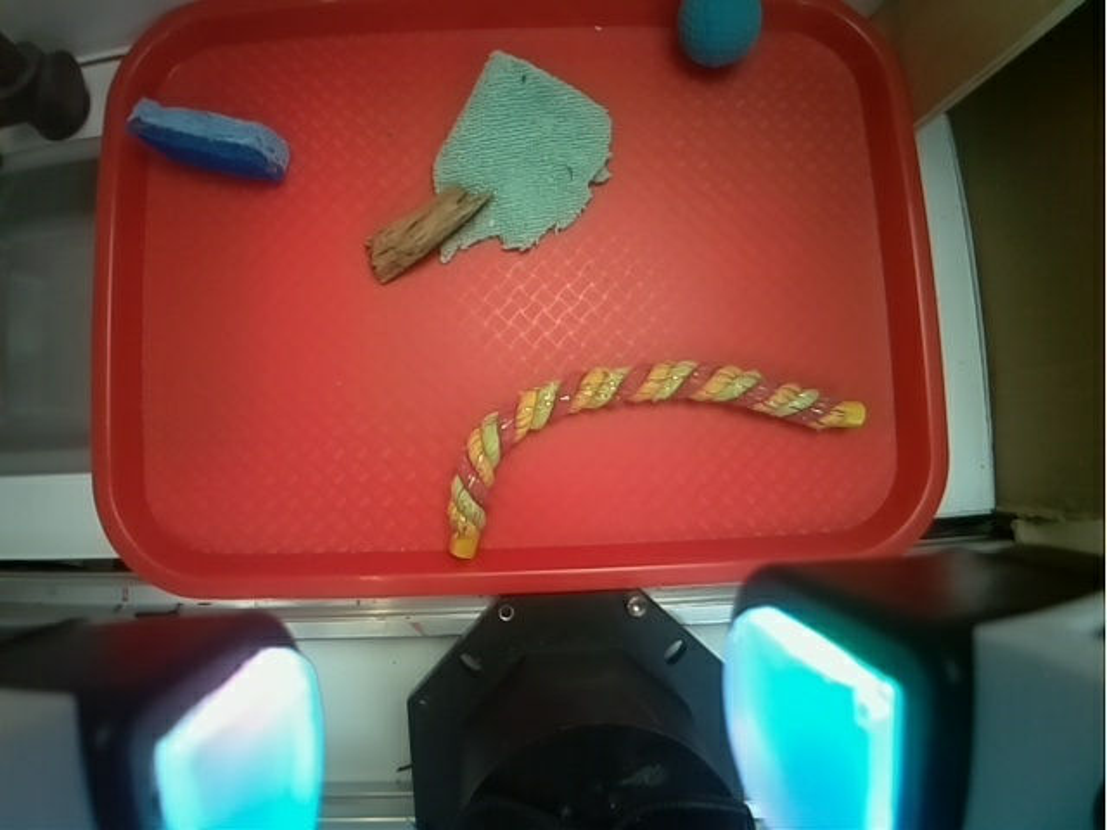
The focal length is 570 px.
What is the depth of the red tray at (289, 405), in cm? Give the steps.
Real span ≈ 40.3 cm
Edges: (97, 298), (933, 298)
Apparent span = 933 - 97 = 836 px
Distance from the camera = focal length * real span / apparent span = 570 * 40.3 / 836 = 27.5 cm
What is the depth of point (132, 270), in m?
0.265
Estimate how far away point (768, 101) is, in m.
0.286
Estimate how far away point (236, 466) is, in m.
0.265
